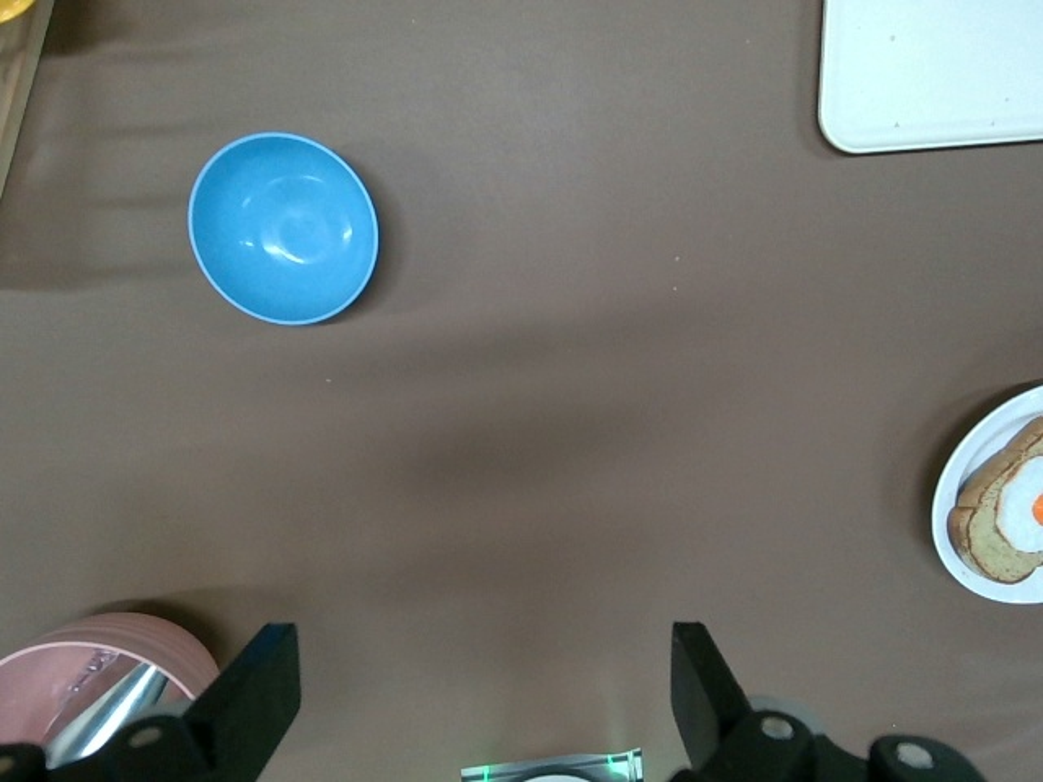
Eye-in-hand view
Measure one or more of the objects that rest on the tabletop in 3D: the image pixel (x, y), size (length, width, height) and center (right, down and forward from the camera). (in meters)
- blue bowl: [281, 225], [0.136, 0.128, 0.046], [-0.177, -0.123, 0.488] m

